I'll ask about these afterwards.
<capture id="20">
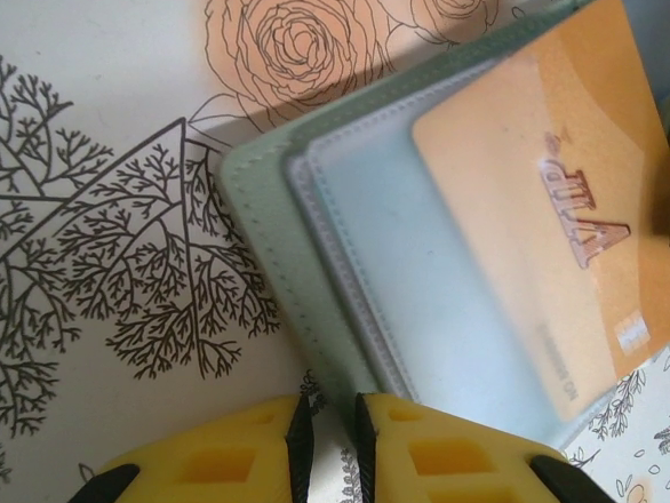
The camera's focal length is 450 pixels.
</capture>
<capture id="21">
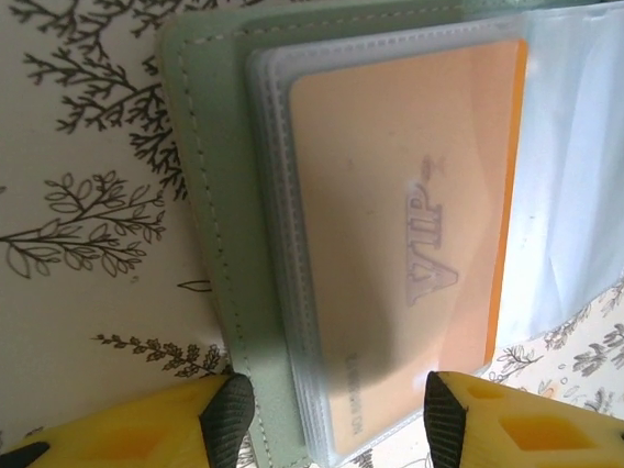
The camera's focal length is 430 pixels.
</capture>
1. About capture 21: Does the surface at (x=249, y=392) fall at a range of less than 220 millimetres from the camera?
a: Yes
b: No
a
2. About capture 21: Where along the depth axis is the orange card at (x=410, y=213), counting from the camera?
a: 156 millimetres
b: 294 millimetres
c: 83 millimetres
c
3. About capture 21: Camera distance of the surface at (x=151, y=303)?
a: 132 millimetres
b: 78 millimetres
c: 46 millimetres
b
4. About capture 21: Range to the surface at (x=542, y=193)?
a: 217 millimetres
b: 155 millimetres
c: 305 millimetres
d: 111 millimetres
d
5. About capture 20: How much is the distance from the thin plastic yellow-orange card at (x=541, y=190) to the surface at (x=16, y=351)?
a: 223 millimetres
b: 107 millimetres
b
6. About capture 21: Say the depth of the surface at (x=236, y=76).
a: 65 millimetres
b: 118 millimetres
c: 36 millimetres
a
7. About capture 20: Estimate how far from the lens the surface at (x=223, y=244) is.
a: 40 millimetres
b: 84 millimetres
b
